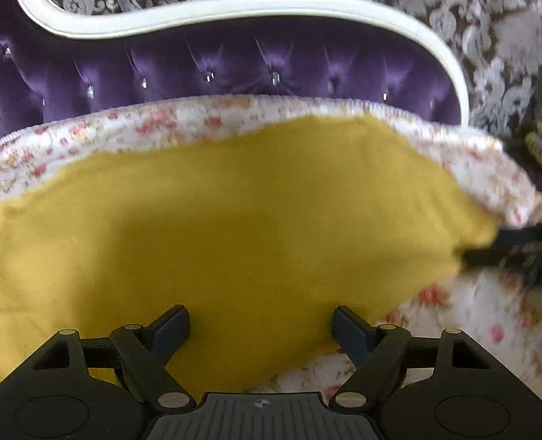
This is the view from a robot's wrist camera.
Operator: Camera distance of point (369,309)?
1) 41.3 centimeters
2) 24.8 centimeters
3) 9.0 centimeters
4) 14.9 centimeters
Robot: 4)
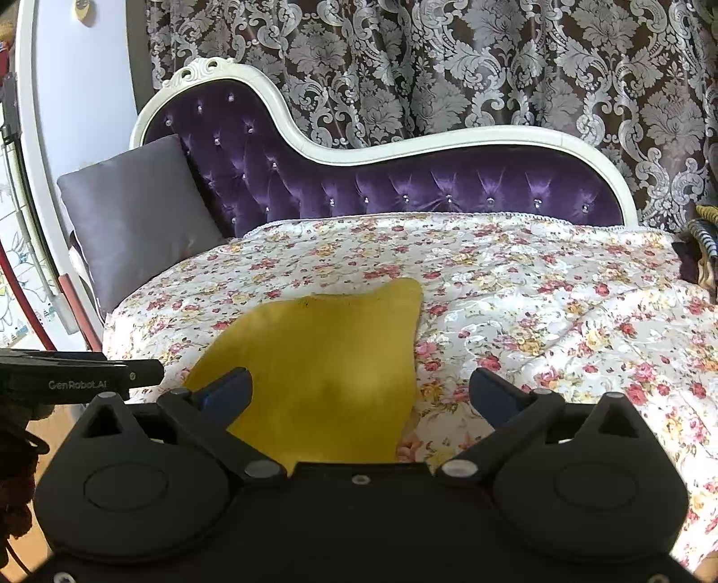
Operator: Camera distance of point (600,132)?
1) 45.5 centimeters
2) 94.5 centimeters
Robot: 1)
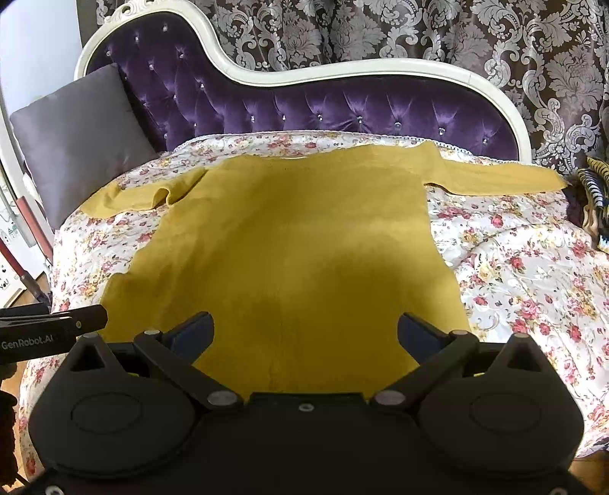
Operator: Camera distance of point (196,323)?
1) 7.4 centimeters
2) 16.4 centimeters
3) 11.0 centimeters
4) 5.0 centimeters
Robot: 3)
